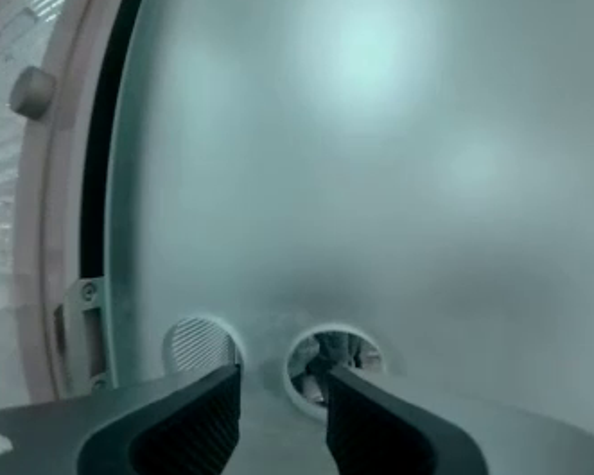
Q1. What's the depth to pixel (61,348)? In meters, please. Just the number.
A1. 0.107

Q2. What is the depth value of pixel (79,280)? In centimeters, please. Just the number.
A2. 11.6

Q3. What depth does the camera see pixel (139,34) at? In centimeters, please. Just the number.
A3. 13.3

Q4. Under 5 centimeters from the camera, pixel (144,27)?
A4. Nope

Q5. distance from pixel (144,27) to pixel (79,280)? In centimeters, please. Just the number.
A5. 15.8

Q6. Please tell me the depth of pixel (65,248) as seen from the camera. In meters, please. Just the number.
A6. 0.111

